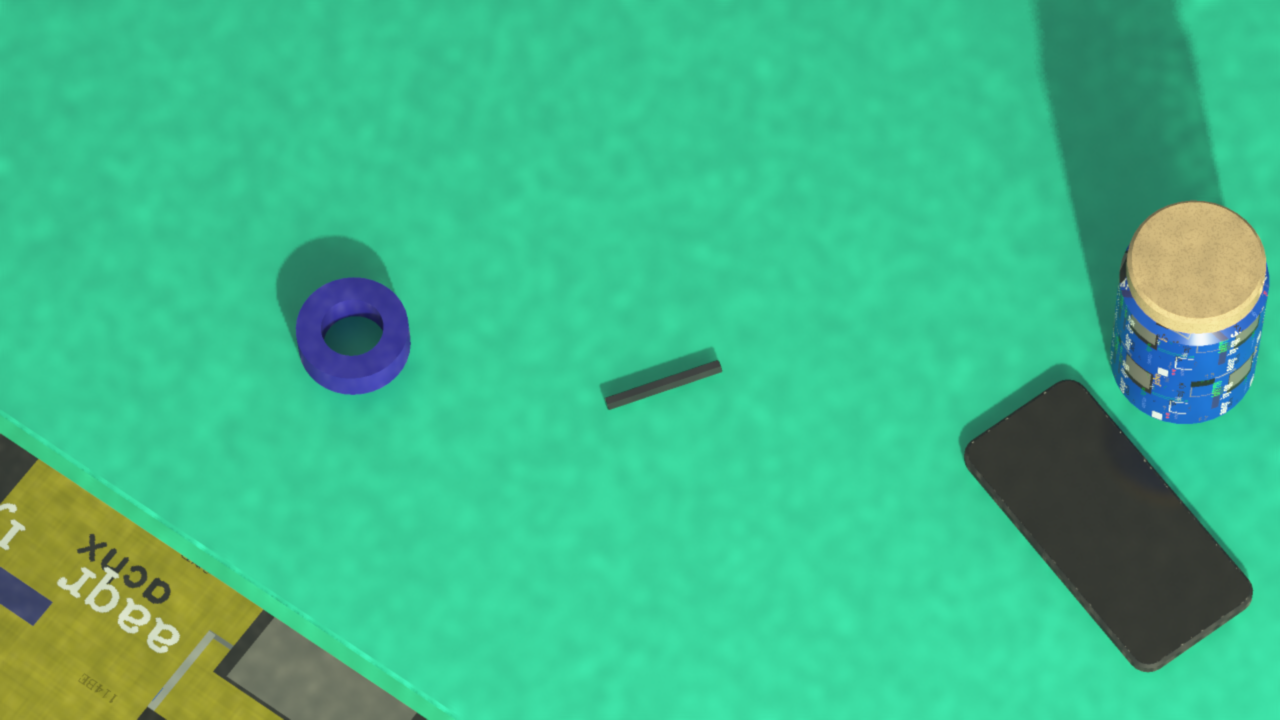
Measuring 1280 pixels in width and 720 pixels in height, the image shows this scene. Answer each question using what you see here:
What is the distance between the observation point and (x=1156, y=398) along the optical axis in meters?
2.955

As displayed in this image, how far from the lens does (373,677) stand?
2.950 metres

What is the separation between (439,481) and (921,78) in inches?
13.33

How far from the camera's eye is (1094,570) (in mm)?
2936

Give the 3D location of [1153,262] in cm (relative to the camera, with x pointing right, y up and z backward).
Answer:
(25.3, 4.8, -289.1)

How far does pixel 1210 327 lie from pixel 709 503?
273 mm

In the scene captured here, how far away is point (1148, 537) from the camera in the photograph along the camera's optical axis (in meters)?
2.943

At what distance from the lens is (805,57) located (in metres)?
3.078

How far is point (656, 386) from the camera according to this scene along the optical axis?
9.803ft

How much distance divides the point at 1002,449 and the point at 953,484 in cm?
3.0

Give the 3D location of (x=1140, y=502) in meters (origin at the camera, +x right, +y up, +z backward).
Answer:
(0.251, -0.072, -2.952)

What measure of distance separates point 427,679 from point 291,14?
1.274 ft

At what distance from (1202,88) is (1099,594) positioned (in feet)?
0.979

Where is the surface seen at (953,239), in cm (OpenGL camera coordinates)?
(16.2, 6.2, -302.9)

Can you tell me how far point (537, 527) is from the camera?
296.2 cm

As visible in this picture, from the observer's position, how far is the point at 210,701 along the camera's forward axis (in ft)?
12.531

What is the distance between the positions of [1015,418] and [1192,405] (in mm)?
90

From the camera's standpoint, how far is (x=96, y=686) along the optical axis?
382.6 centimetres
